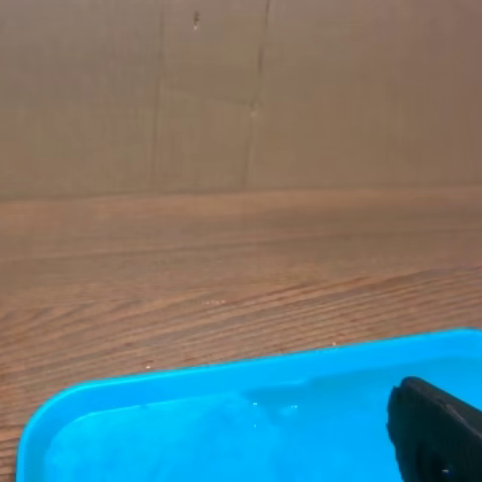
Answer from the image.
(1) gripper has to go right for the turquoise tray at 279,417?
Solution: Yes.
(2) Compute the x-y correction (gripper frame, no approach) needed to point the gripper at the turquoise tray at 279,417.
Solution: It's 69 mm right and 170 mm down in the gripper's frame.
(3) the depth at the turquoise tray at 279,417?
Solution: 302 mm from the camera.
